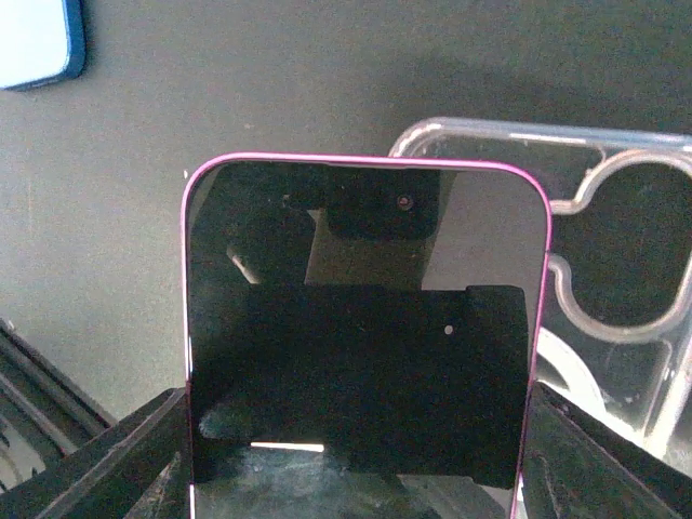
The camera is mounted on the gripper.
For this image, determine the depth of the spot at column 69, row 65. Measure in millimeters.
That's 178 mm.
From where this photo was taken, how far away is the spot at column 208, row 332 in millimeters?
Somewhere near 84 mm.
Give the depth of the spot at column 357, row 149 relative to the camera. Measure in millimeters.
The camera is 128 mm from the spot at column 357, row 149.
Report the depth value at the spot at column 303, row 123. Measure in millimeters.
It's 136 mm away.
